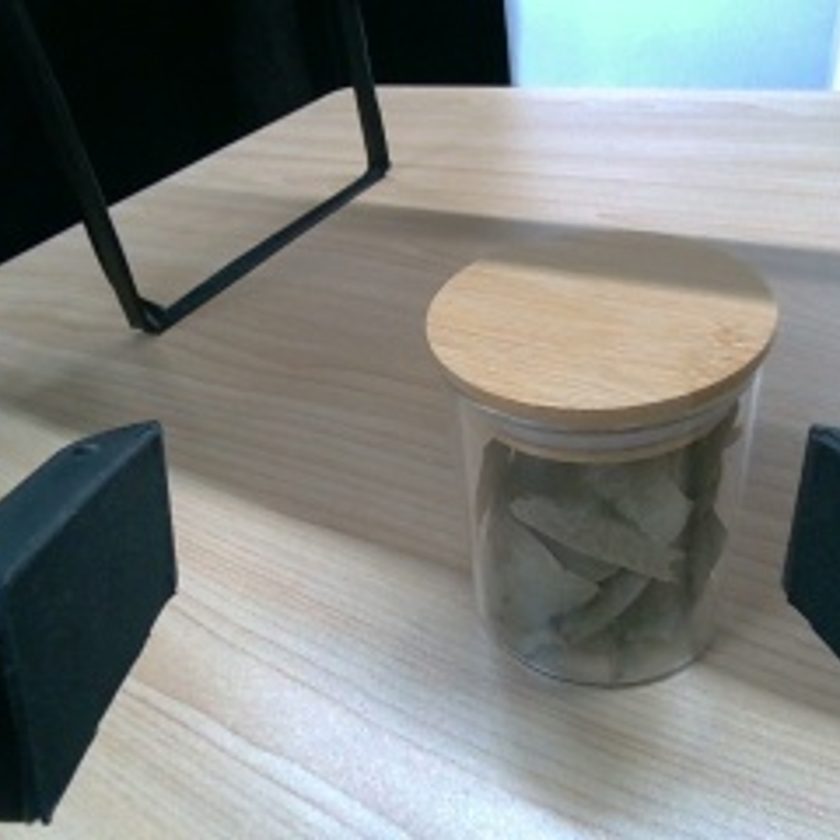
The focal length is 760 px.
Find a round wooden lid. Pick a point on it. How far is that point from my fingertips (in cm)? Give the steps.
Where the fingertips would meet: pixel (470, 462), depth ≈ 11.2 cm
Round wooden lid: pixel (596, 330), depth ≈ 14.6 cm
Forward = object depth - fingertip depth = 14.6 - 11.2 = 3.4 cm
Right of the fingertips ≈ 2.7 cm
Down from the fingertips ≈ -2.3 cm
Straight-line distance = √(forward² + right² + down²) = √(3.4² + 2.7² + (-2.3)²) = 4.9 cm
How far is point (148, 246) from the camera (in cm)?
44.3
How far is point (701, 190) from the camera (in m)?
0.387
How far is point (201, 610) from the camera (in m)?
0.217
